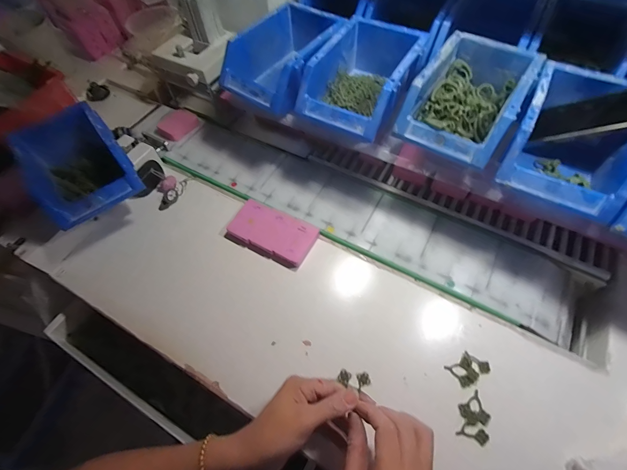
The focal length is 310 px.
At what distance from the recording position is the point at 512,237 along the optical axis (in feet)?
1.565

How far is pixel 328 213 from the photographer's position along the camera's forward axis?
505 mm

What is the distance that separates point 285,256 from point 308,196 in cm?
11.7

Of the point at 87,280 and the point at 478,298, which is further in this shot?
the point at 87,280

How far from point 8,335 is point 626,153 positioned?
1.773 m

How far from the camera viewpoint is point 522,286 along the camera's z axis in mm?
433

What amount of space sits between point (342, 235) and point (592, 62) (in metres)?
0.441

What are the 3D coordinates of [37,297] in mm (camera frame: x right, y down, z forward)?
(-428, 98, 487)

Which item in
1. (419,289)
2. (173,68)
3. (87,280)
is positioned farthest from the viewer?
(419,289)

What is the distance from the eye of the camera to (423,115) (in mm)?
419

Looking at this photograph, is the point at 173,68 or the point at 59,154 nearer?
the point at 59,154

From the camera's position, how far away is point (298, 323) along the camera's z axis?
0.760 m

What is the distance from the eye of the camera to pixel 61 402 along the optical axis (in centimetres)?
94.1

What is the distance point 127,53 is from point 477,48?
0.754 meters

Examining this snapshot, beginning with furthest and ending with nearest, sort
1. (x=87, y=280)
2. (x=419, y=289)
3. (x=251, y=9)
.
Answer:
1. (x=419, y=289)
2. (x=251, y=9)
3. (x=87, y=280)

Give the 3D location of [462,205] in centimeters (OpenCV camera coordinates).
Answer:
(24.3, -4.8, 51.3)

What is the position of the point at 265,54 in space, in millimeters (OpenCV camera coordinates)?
(-81, -304, 527)

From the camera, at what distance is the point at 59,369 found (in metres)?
0.973

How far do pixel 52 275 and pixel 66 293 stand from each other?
0.039 metres

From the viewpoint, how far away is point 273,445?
28.5 centimetres

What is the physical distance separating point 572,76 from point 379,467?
0.490m

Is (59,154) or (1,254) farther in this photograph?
(1,254)

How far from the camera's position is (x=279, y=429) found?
288 millimetres
